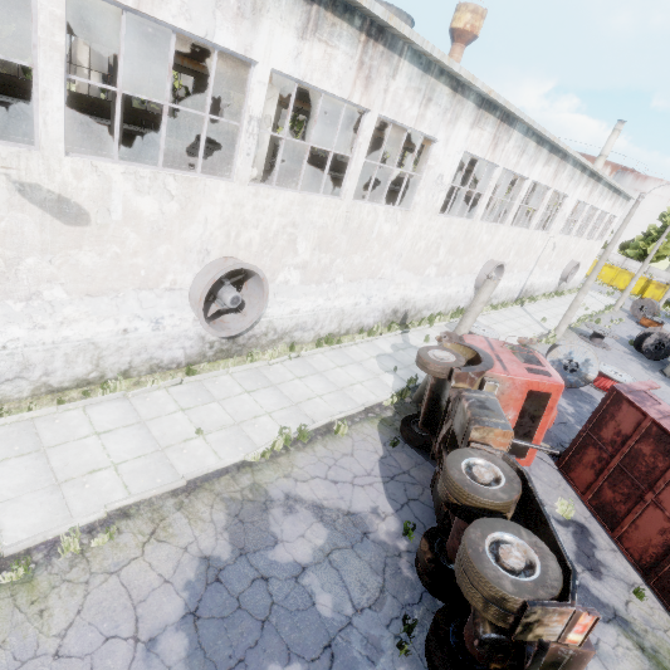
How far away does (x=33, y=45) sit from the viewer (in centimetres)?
622

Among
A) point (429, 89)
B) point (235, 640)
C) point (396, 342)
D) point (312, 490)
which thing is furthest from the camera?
point (396, 342)

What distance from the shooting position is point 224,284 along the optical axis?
1094 centimetres

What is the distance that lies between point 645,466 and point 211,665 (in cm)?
1064

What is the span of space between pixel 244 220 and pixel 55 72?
4.86m

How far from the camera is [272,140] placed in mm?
27158

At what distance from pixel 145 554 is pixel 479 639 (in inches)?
212

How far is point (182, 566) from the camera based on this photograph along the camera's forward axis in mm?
6789

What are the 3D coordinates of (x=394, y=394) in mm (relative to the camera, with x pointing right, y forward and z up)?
(1883, 13125, -1908)

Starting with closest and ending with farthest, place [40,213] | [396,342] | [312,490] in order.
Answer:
[40,213]
[312,490]
[396,342]

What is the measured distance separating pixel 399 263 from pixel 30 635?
1529 centimetres

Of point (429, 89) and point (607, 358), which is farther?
point (607, 358)

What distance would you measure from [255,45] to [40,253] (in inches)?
245

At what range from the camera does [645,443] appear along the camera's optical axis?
415 inches

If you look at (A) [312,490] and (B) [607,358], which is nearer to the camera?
(A) [312,490]

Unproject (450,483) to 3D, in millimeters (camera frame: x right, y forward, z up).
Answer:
(1948, 6962, -2517)

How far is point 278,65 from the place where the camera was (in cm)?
910

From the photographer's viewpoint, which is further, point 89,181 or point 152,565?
point 89,181

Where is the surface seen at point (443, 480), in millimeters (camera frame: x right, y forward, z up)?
(1890, 7222, -2570)

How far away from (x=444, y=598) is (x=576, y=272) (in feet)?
124

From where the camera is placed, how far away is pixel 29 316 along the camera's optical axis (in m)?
8.02

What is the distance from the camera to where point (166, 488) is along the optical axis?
309 inches

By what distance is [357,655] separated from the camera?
6480 millimetres
